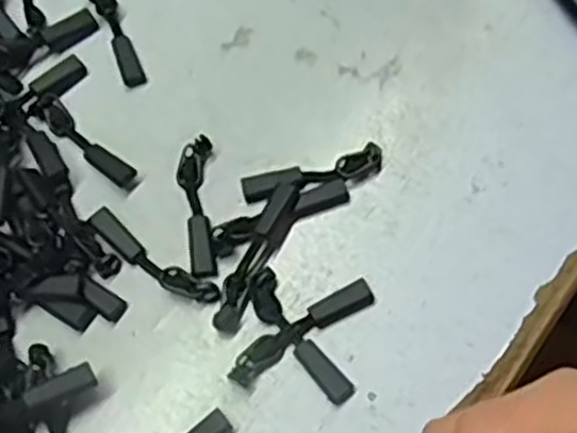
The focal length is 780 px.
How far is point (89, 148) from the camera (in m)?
0.308
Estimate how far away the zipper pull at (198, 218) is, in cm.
29.8
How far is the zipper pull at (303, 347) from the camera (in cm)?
27.6
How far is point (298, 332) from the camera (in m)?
0.277
